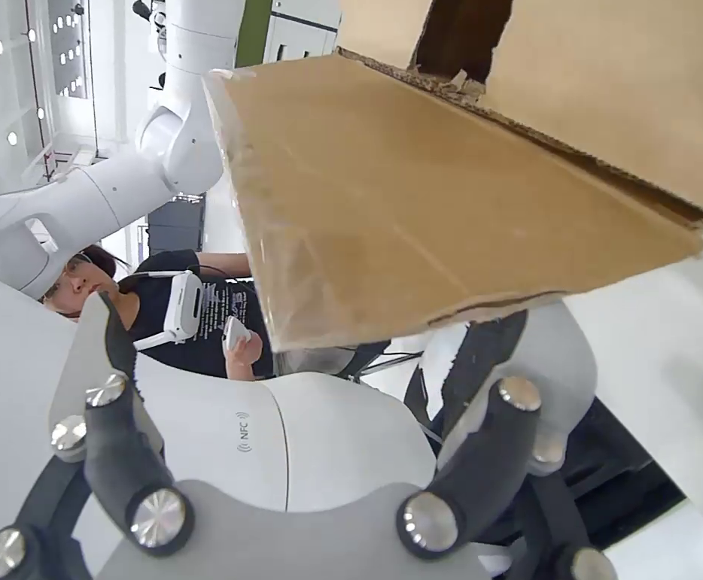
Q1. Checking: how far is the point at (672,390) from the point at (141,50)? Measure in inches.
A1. About 281.1 inches.

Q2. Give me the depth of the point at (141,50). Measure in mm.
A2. About 5041 millimeters.

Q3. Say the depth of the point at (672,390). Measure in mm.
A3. About 242 millimeters.

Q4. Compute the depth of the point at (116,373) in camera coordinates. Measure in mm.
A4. About 80 millimeters.

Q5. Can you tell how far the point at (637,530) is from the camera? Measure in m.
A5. About 0.268 meters.

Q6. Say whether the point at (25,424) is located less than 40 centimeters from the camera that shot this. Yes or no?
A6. Yes.

